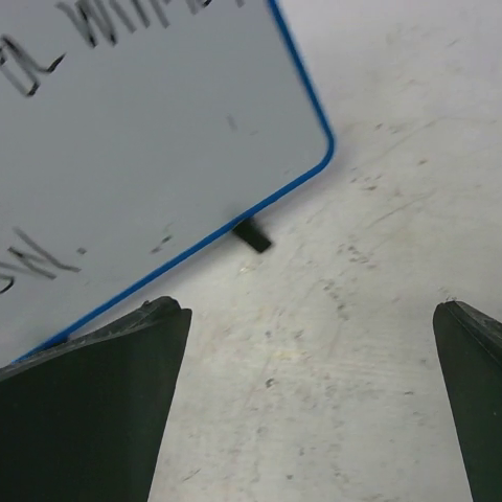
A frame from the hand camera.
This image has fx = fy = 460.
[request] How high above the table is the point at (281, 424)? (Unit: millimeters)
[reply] 0
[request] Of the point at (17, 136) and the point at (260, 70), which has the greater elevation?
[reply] point at (17, 136)
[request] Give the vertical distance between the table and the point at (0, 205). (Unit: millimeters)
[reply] 110
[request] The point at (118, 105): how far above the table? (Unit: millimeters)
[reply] 125
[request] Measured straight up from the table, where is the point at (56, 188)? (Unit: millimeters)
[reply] 103
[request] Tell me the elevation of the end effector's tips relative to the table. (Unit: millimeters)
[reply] 145
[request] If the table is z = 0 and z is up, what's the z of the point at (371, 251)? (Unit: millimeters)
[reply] 0
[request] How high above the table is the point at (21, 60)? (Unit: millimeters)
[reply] 161
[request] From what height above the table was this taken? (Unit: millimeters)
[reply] 288
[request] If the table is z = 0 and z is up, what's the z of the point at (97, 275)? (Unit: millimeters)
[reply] 43
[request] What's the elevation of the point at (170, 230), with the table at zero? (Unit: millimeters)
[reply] 43
